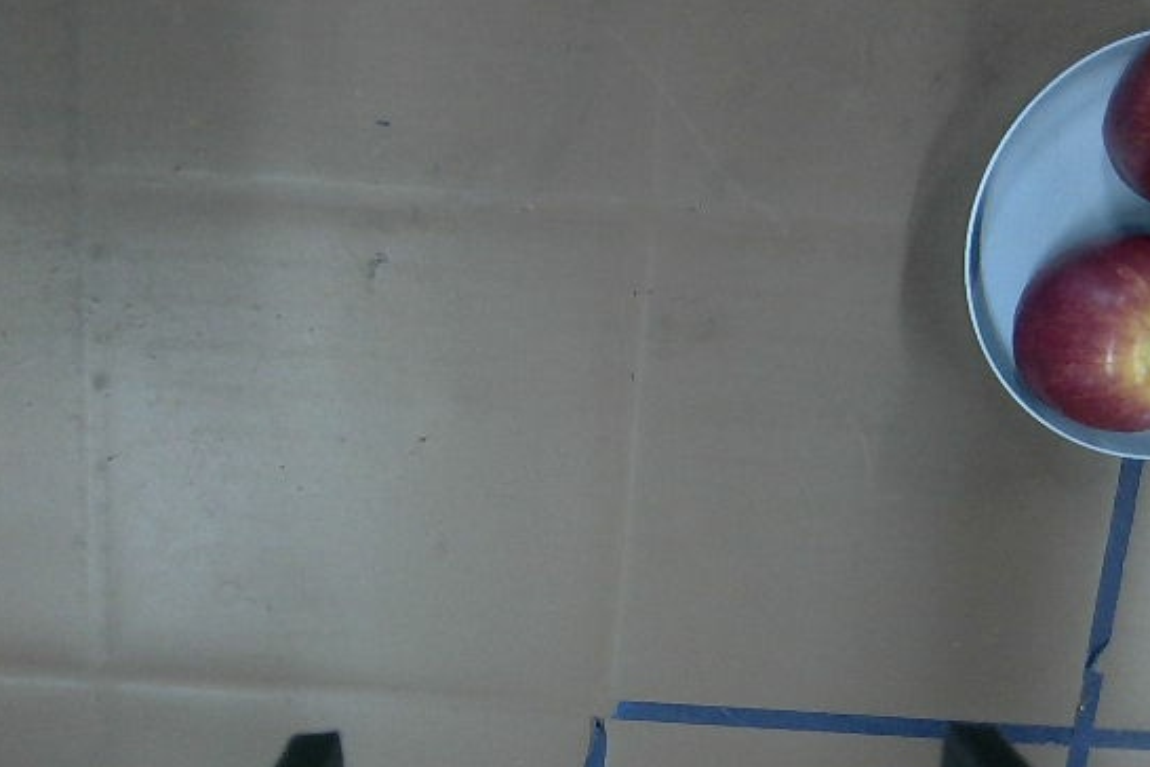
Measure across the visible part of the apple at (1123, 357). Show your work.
Actual span: about 7.7 cm
Edge pixels: (1123, 237), (1123, 430)
Span in the image = 430 - 237 = 193 px
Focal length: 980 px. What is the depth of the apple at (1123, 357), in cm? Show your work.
Distance from the camera = focal length * actual span / span in the image = 980 * 7.7 / 193 = 39.1 cm
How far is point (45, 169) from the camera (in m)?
0.430
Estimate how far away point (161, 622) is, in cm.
47.0
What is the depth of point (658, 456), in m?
0.455
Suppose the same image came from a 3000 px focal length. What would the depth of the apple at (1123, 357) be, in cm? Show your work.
Distance from the camera = focal length * actual span / span in the image = 3000 * 7.7 / 193 = 119.7 cm
